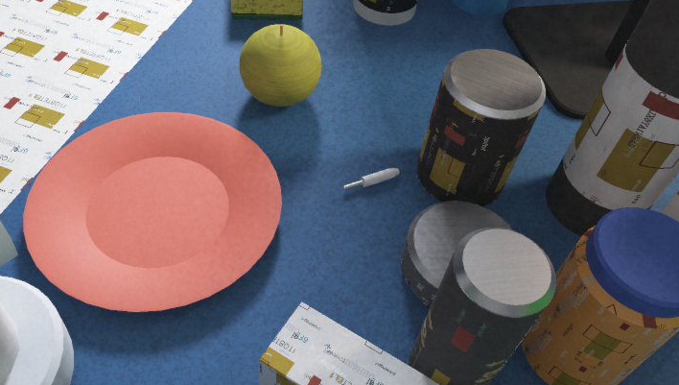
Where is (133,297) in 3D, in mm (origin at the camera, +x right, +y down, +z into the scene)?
(-139, 70, 417)

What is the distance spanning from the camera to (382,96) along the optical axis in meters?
0.586

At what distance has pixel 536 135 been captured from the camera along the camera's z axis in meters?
0.572

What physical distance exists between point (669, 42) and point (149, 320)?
14.71 inches

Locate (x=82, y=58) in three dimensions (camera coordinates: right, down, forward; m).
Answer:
(-0.727, -0.381, 1.745)

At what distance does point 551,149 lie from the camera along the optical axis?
56.3 centimetres

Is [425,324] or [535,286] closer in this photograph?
[535,286]

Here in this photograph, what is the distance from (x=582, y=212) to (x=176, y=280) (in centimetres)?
31.1

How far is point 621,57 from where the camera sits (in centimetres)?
41.7

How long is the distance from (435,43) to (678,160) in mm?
285

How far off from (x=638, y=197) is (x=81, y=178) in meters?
0.419

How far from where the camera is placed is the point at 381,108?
575 millimetres

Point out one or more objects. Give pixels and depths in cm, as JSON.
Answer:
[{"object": "can", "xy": [479, 126], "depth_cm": 43.5}, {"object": "plate", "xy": [152, 211], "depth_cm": 47.4}, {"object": "plug", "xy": [374, 178], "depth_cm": 51.1}]

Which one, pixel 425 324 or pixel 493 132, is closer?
pixel 425 324

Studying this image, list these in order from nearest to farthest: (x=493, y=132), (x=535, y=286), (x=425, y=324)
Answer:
(x=535, y=286), (x=425, y=324), (x=493, y=132)

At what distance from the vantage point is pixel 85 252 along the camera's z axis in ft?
1.449

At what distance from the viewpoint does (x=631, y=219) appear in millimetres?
355

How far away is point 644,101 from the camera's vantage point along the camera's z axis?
40.1 centimetres
